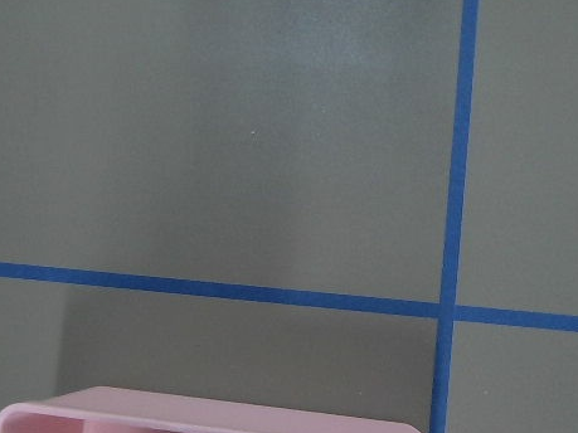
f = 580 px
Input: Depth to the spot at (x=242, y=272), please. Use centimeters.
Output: Depth: 39.6 cm.
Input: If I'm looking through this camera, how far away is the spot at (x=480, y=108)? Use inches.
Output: I'd say 15.8 in.
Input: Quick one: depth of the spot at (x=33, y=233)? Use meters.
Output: Maybe 0.404 m.
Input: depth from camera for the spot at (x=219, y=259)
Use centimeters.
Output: It's 39.7 cm away.
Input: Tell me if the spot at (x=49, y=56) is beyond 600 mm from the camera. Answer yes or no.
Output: no
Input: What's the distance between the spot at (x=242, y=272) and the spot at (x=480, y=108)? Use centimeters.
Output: About 19.3 cm, straight-line.
